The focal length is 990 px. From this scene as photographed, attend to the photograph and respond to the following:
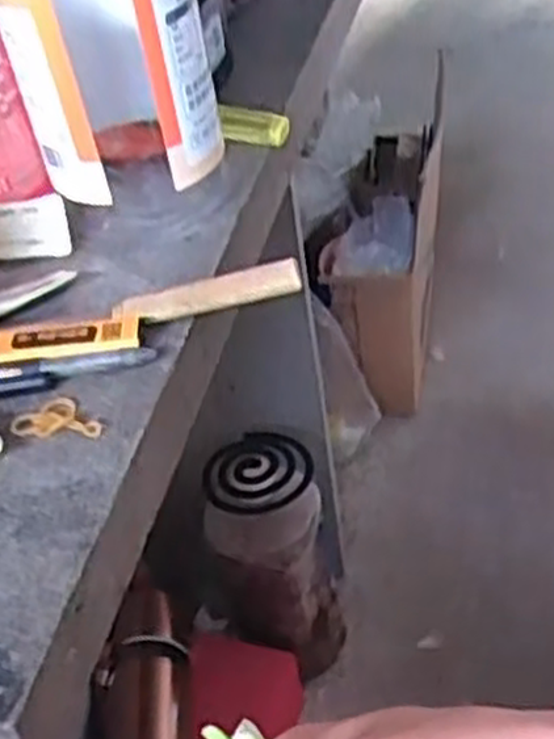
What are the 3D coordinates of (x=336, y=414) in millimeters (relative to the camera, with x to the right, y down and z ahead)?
(74, 57, 1223)

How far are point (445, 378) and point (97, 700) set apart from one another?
706mm

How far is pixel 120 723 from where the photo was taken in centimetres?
80.8

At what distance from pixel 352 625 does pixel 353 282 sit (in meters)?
0.419

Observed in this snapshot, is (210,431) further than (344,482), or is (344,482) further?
(344,482)

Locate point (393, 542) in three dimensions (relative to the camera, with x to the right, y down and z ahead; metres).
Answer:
(0.129, 0.193, 1.084)

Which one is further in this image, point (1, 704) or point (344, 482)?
point (344, 482)

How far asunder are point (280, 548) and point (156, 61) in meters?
0.466

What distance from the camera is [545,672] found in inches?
42.03

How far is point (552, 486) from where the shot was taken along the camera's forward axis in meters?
1.173

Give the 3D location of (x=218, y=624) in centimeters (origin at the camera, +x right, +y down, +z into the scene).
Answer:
(-6.4, 27.3, 103.8)

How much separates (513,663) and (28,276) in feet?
2.461

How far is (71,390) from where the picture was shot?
462 millimetres

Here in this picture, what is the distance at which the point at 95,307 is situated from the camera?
519 mm

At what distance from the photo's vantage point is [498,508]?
109.8cm

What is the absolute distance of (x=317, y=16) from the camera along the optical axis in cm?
84.0

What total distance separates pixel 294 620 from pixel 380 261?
497 mm

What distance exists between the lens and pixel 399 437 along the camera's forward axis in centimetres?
124.8

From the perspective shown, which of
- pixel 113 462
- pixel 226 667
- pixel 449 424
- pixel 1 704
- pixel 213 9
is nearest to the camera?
pixel 1 704

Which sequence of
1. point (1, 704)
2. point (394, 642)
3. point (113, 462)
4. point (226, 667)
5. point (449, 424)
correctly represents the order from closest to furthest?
point (1, 704)
point (113, 462)
point (226, 667)
point (394, 642)
point (449, 424)

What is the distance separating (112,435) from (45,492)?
4.0cm

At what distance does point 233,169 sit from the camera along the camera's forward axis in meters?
0.602

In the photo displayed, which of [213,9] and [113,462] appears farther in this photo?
[213,9]
